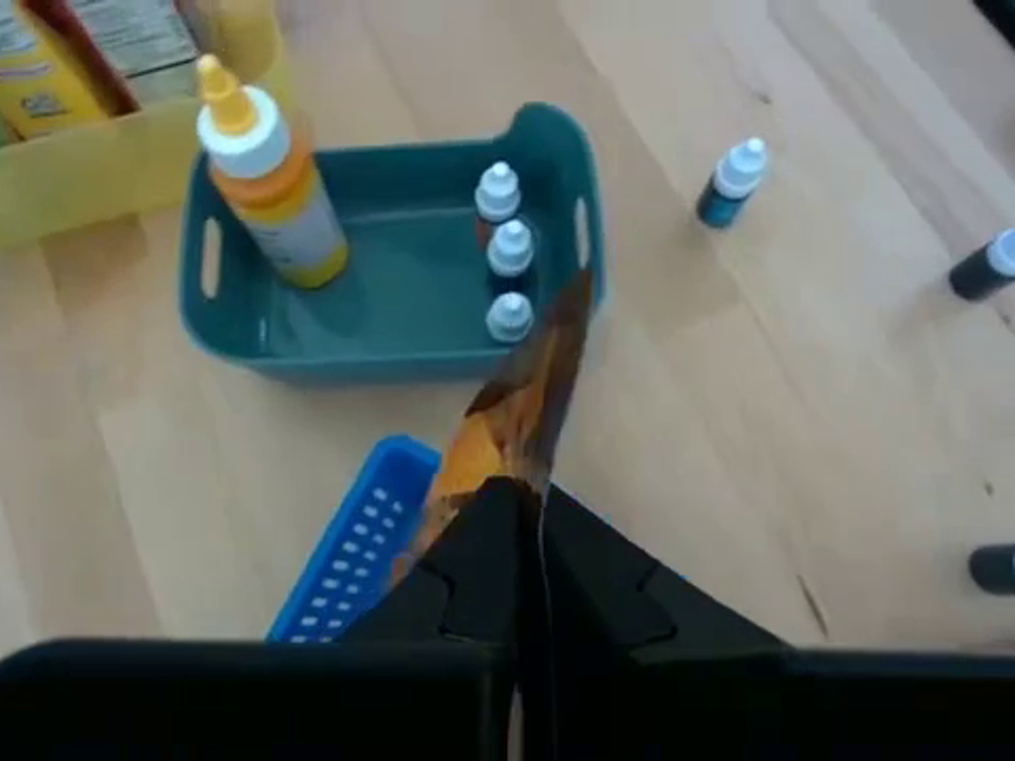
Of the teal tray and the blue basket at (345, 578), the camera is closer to the blue basket.
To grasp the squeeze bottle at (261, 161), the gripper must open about 4 cm.
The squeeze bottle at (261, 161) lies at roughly 23 cm from the camera.
